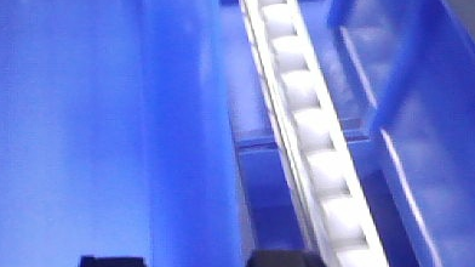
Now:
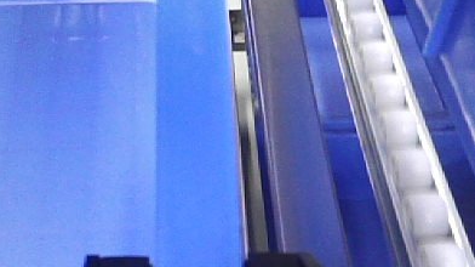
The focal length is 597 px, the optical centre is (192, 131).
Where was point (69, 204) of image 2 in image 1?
[26, 234]
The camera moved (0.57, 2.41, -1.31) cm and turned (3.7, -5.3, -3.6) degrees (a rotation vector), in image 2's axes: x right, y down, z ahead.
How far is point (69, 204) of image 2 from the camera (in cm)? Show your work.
Match in image 1: (26, 234)
Lens distortion: small
Corrected for the turn = (26, 234) rotated by (-3.7, 5.3, 3.6) degrees = (75, 263)
Shift in y = 263 - 204 = 59 px
Pixels from centre = 263 - 131 = 132 px
Depth = (focal length · move down - pixels from centre · move ahead) / shift = (597 · 2.41 - 132 · (-1.31)) / 59 = (1438.77 - (-172.92)) / 59 = 1611.69 / 59 = 27.3 cm
